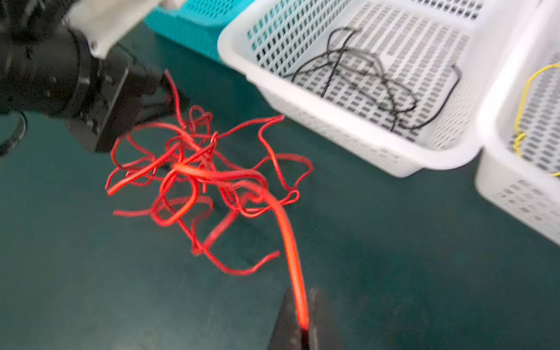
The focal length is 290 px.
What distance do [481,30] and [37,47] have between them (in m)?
0.495

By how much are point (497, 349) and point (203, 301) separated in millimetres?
253

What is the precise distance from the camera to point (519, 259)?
0.266 m

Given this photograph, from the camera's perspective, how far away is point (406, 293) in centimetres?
26.9

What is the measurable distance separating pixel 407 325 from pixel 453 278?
5.9 centimetres

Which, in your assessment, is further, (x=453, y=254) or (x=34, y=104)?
(x=453, y=254)

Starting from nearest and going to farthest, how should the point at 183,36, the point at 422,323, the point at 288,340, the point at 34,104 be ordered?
the point at 288,340 → the point at 34,104 → the point at 422,323 → the point at 183,36

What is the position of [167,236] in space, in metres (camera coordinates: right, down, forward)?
(-0.114, 0.057, 0.323)

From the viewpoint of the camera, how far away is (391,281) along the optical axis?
0.902 ft

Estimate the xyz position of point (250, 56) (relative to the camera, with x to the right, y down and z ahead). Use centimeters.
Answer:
(-3.2, -12.9, 32.5)

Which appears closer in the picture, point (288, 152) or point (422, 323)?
point (422, 323)

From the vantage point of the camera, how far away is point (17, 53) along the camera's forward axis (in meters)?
0.166

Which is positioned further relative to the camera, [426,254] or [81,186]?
[81,186]

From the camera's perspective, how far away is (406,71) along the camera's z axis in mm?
373

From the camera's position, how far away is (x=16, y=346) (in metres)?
0.299

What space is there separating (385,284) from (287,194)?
0.411ft

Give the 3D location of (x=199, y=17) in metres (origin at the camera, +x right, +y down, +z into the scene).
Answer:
(-0.088, -0.163, 0.312)

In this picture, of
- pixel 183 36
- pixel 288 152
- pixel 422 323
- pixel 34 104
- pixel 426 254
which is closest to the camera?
pixel 34 104

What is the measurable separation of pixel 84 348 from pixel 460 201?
0.375 metres

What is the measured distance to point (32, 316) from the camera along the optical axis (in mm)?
308

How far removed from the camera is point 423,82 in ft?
1.185

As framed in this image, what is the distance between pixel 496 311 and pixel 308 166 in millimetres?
213

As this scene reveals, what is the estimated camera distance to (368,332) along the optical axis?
10.28 inches
